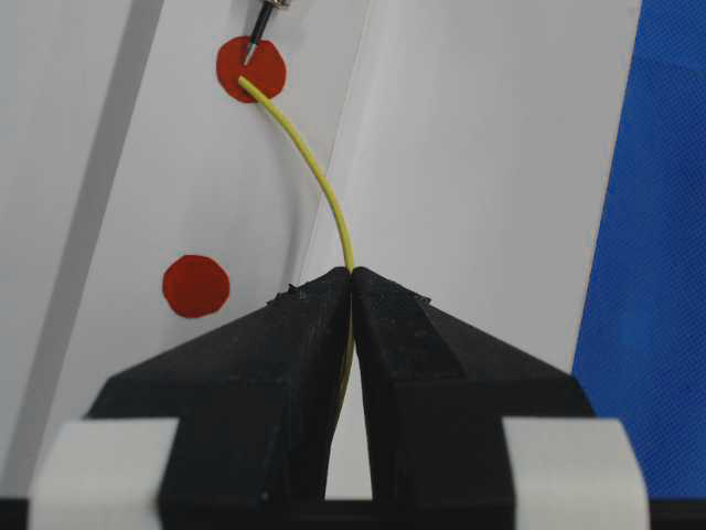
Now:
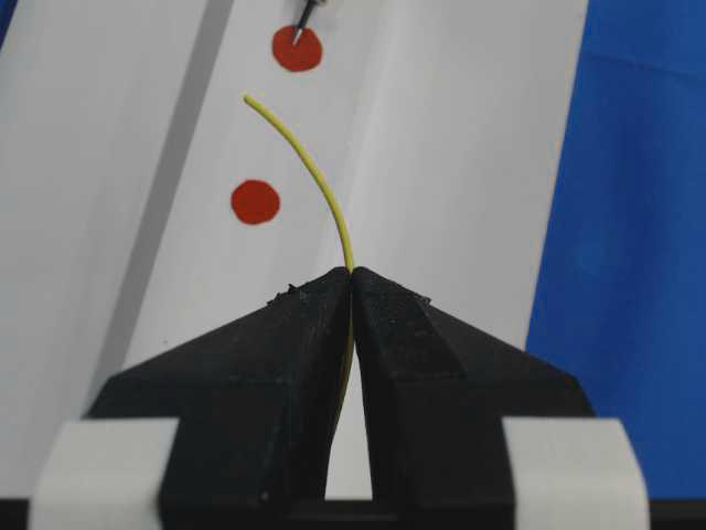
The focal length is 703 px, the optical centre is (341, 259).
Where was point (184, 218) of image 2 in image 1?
[100, 308]
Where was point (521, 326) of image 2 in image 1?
hidden
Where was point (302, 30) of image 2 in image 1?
[257, 43]
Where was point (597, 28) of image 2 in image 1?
[655, 23]
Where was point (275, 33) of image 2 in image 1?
[220, 49]
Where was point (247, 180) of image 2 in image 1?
[186, 255]
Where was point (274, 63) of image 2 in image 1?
[220, 91]
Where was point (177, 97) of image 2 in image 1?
[94, 133]
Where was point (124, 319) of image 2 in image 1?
[30, 434]
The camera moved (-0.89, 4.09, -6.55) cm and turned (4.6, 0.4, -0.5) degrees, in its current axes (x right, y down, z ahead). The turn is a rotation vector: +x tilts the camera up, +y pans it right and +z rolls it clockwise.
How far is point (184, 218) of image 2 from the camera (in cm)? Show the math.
In image 1: (100, 308)
Lens distortion: small
Corrected for the turn = (100, 308) rotated by (-4.6, -0.4, 0.5) degrees = (92, 363)
Disparity in y = 363 − 218 = 145 px
Pixels from centre = 363 − 259 = 104 px
Depth = (focal length × move down − pixels from centre × move ahead) / disparity = (703 × 4.09 − 104 × (-6.55)) / 145 = (2875.27 − (-681.2)) / 145 = 3556.47 / 145 = 24.5 cm
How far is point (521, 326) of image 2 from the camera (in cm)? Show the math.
In image 1: hidden, so can't triangulate
Depth ≈ 27.1 cm
